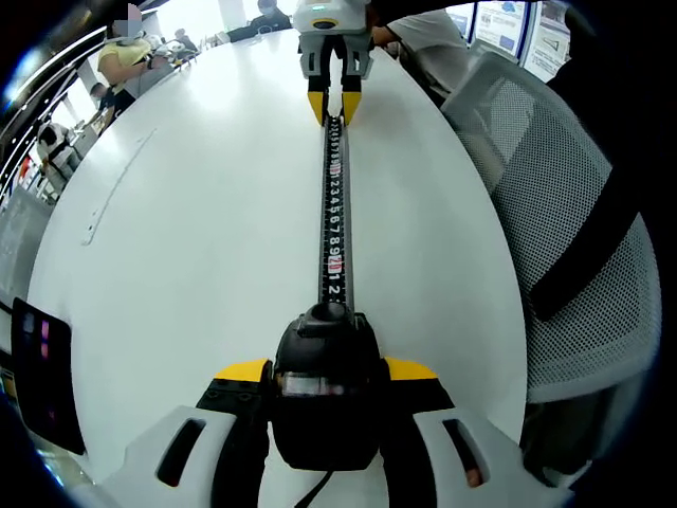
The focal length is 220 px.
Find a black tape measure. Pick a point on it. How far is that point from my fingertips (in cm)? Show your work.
Where the fingertips would meet: at (338, 362), depth: about 11.6 cm
Black tape measure: at (334, 240), depth: about 18.2 cm
Forward = object depth - fingertip depth = 18.2 - 11.6 = 6.6 cm
Right of the fingertips: about -0.1 cm
Down from the fingertips: about -7.2 cm
Distance = sqrt(forward^2 + right^2 + down^2) = sqrt(6.6^2 + (-0.1)^2 + (-7.2)^2) = 9.8 cm
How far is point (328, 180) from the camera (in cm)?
20.8
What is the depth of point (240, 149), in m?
0.247
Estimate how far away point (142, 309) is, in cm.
16.0
